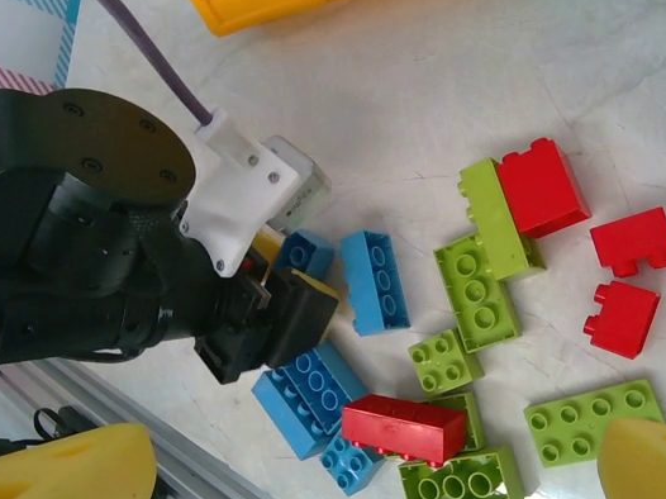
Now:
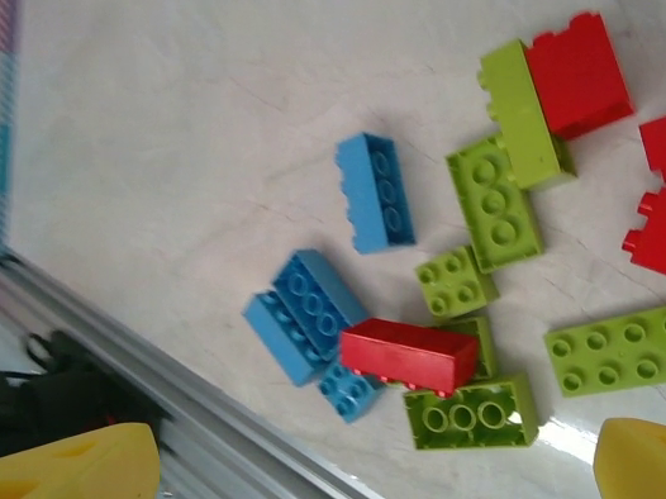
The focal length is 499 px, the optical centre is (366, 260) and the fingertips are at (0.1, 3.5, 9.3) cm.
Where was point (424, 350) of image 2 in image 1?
[418, 423]
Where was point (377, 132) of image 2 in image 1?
[375, 229]
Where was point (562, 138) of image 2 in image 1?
[531, 237]
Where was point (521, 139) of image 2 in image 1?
[495, 238]
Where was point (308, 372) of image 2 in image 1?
[311, 446]
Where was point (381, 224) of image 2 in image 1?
[379, 309]
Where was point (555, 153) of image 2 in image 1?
[524, 251]
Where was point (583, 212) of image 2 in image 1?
[552, 299]
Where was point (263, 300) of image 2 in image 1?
[271, 377]
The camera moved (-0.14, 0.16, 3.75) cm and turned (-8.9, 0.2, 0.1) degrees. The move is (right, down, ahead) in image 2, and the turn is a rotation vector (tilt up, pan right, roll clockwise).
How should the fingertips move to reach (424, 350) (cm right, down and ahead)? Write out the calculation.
In image 1: (418, 423)
Lens distortion: small
Corrected for the turn = (418, 423) rotated by (8.9, -0.2, -0.1) degrees = (415, 341)
Parallax in x = 415 - 424 = -9 px, too small to triangulate
Estimated depth ≈ 23.6 cm
Right of the camera = (x - centre x) * depth / focal length = (424 - 366) * 23.6 / 499 = 2.7 cm
Down from the camera = (y - centre y) * depth / focal length = (350 - 260) * 23.6 / 499 = 4.3 cm
Offset = (right, down, depth) - fingertips = (2.7, 4.3, 23.6) - (0.1, 3.5, 9.3) = (2.6, 0.8, 14.3) cm
Between the fingers? no
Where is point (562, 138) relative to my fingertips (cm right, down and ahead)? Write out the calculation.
In image 1: (531, 237)
Lens distortion: small
Corrected for the turn = (531, 237) rotated by (8.9, -0.2, -0.1) degrees = (532, 158)
Parallax in x = 532 - 562 = -30 px
Pixels from centre = 532 - 366 = 166 px
Depth = (focal length * move right - pixels from centre * move ahead) / parallax = (499 * (-0.14) - 166 * 3.75) / (-30) = (-69.86 - 622.5) / (-30) = -692.36 / (-30) = 23.1 cm
Right of the camera = (x - centre x) * depth / focal length = (562 - 366) * 23.1 / 499 = 9.1 cm
Down from the camera = (y - centre y) * depth / focal length = (138 - 260) * 23.1 / 499 = -5.6 cm
Offset = (right, down, depth) - fingertips = (9.1, -5.6, 23.1) - (0.1, 3.5, 9.3) = (9.0, -9.1, 13.8) cm
Between the fingers? no
